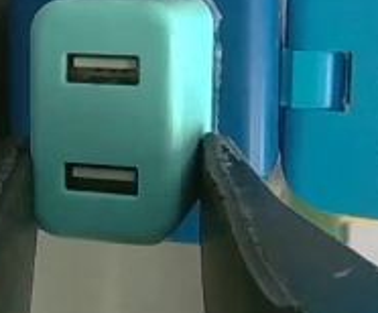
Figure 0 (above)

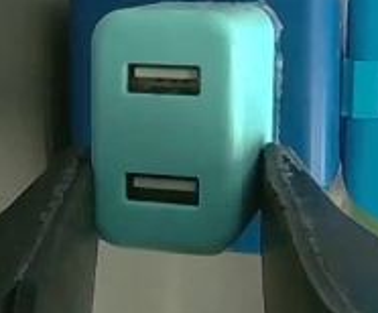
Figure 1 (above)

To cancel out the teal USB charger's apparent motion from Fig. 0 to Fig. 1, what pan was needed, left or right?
right
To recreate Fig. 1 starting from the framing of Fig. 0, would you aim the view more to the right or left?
left
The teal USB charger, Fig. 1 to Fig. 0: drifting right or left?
left
